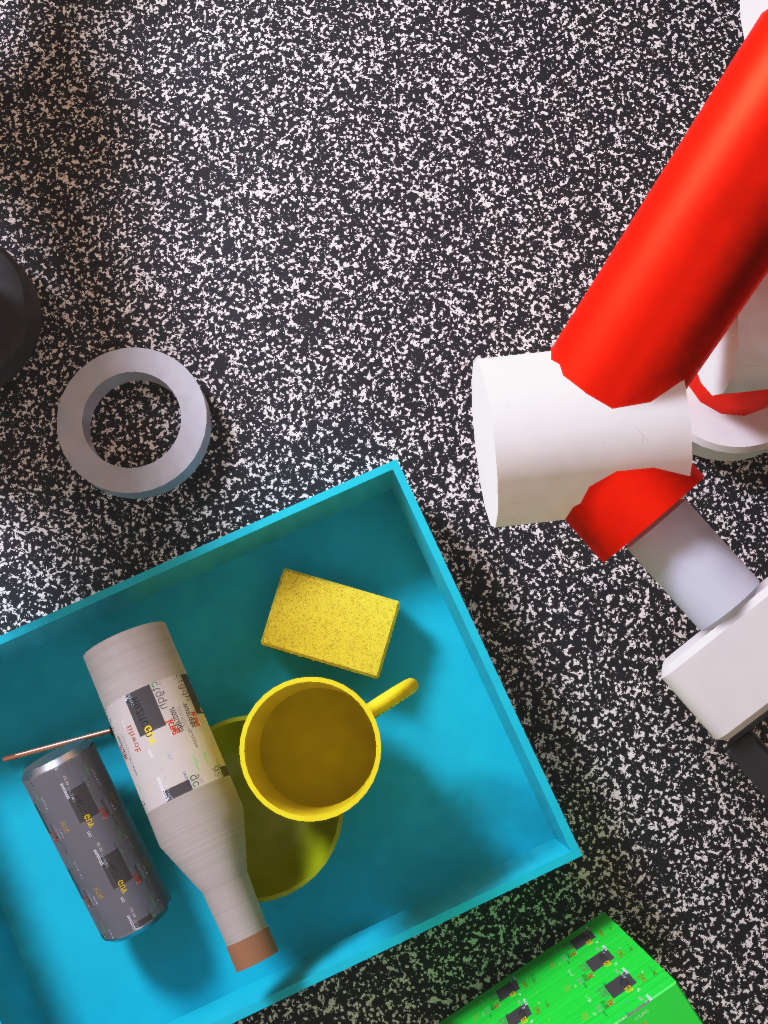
Depth-wise, of pixel (297, 567) and the bottle at (181, 778), the nearer is the bottle at (181, 778).
Depth-wise, of pixel (706, 237) and the mug at (314, 746), the nearer is pixel (706, 237).
The camera is separated from the can at (97, 840) by 0.753 meters.
